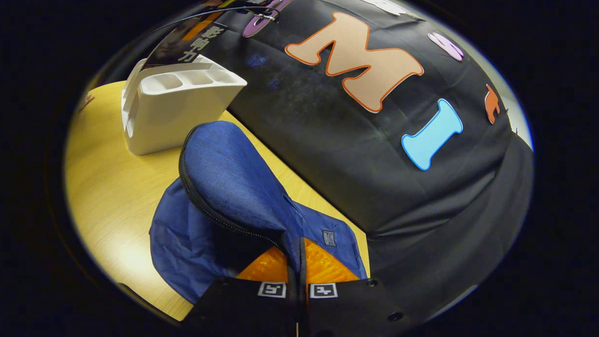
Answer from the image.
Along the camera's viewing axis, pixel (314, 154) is 478 mm out.
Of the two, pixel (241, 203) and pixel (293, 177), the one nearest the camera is pixel (241, 203).
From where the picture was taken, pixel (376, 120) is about 397 mm away.
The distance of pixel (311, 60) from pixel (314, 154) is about 335 mm.
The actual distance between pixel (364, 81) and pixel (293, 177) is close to 399 mm.
